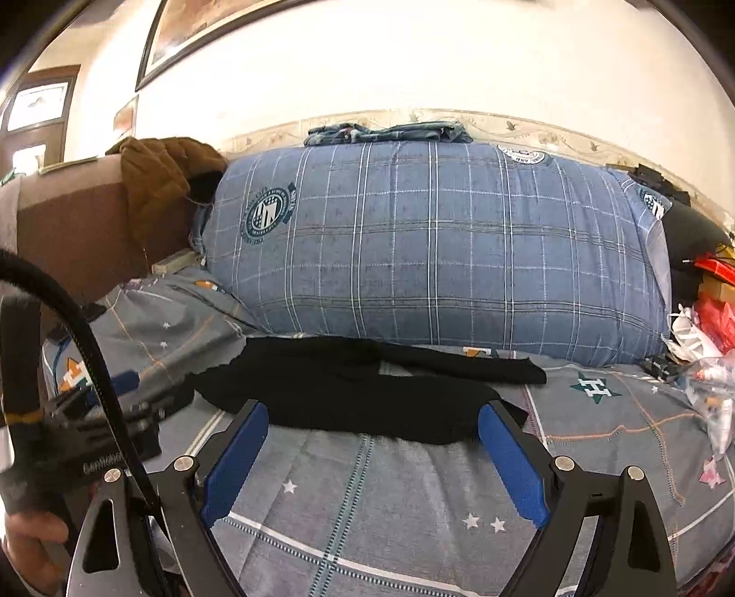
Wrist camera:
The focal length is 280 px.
Prompt: What depth would a depth sensor at the camera report for the point at x=160, y=288? A rough figure will do.
Response: The depth is 54 cm.

Prompt: Guess how far the point at x=467, y=362 is from the lens. A rough figure will do.
Response: Estimated at 47 cm.

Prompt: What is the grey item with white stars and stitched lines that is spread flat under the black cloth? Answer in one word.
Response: Bedsheet

Prompt: how far away is the point at x=434, y=146 from the camera in this shot
A rough figure will do.
Response: Depth: 57 cm.

Prompt: Please verify whether the lens is less than 20 cm from the large blue checked pillow seen at x=437, y=257. Yes or no?
Response: no

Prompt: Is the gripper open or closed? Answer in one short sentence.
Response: The gripper is open.

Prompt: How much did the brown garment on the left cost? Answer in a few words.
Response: Can't tell from the photo.

